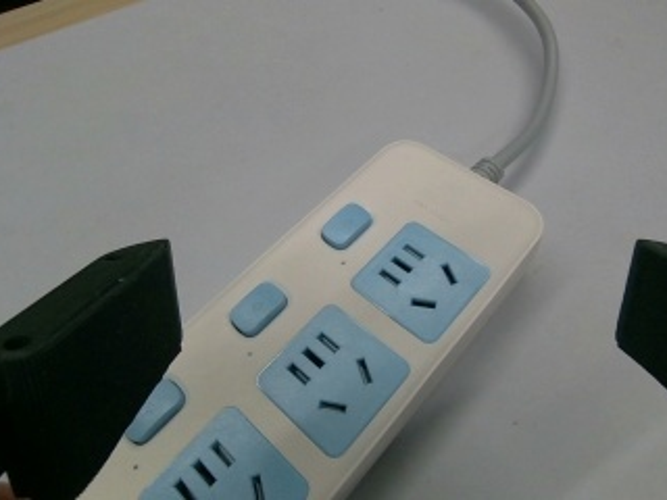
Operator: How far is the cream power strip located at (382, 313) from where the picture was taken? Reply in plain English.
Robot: The cream power strip located at (382, 313) sits about 14.1 centimeters away.
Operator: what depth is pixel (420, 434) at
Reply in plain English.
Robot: Depth: 14.8 centimeters.
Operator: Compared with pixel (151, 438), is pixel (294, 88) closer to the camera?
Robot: Nope.
